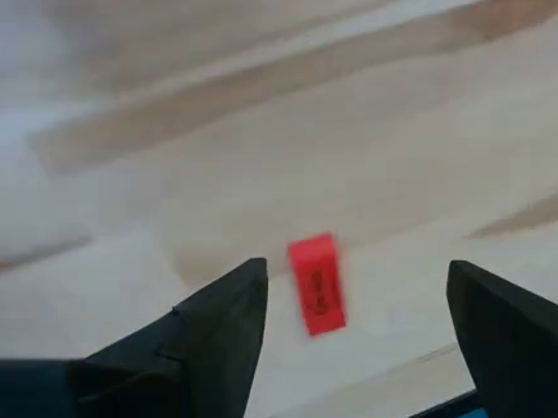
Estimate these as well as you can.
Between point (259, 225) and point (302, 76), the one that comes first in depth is point (302, 76).
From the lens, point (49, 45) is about 13.2 cm away.
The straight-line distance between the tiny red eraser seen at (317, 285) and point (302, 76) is 9.4 cm.
